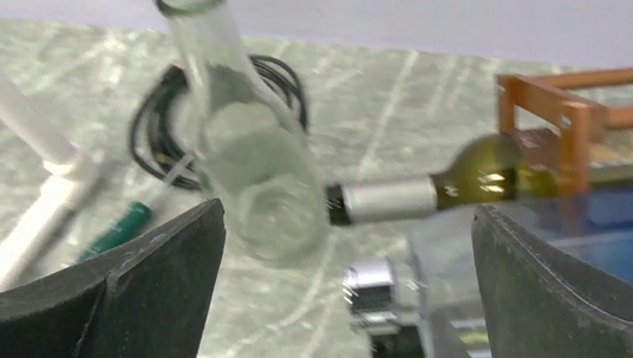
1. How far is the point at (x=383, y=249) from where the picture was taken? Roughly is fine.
473 millimeters
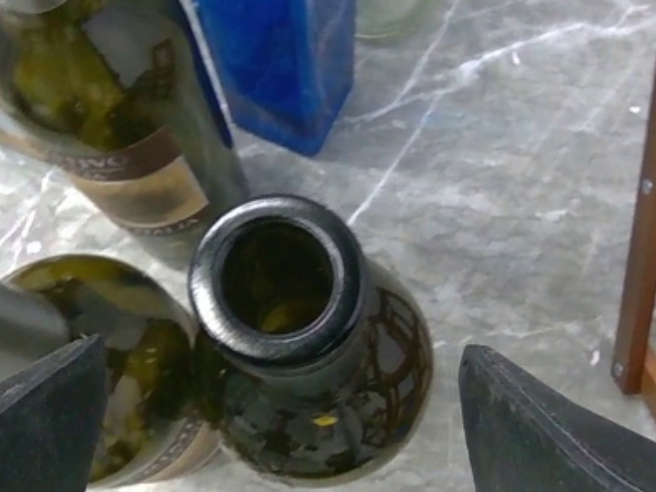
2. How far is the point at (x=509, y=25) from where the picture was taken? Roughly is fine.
457 millimeters
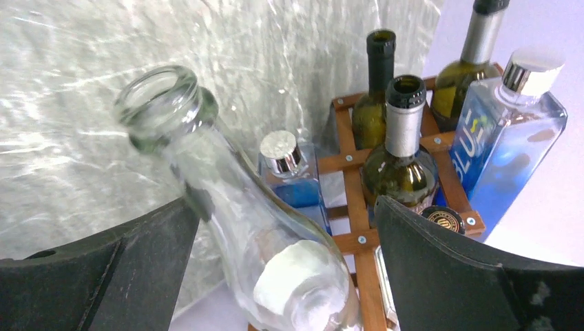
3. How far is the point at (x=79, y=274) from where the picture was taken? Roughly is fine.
69 millimeters
